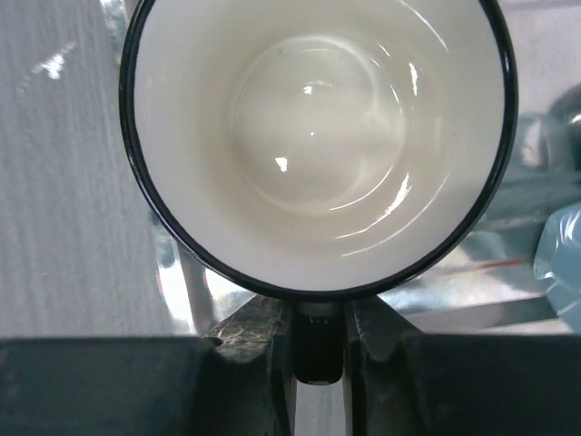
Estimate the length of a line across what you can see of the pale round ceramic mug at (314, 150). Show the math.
True size ≈ 8.6 cm
Edge pixels: (126, 150), (509, 150)
Size in pixels = 509 - 126 = 383 px
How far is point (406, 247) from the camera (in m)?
0.10
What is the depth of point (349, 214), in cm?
11.4
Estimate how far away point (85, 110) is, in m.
0.19
